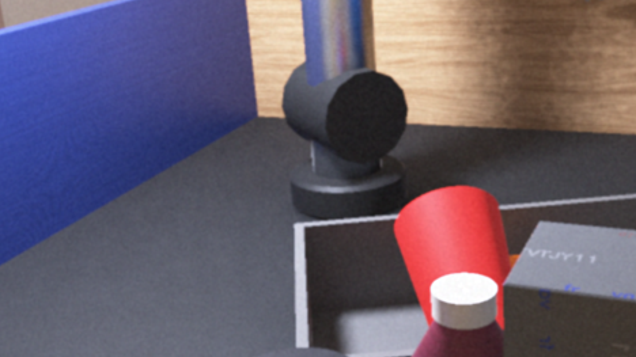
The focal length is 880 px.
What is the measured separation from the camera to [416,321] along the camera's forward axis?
64.7 centimetres

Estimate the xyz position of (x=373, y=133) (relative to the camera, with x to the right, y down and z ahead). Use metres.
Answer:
(0.053, -0.043, 0.835)

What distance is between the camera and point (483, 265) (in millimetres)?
529

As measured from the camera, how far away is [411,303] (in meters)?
0.673

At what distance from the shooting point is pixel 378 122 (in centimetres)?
83.4

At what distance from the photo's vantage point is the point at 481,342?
1.290 feet

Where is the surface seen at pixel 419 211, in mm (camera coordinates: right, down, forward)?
(65, 21, 560)

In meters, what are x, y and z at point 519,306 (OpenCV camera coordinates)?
(0.075, 0.047, 0.323)

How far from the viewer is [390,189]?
0.851 m

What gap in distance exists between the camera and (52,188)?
0.871m

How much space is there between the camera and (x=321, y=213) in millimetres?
852

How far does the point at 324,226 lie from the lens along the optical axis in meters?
0.649
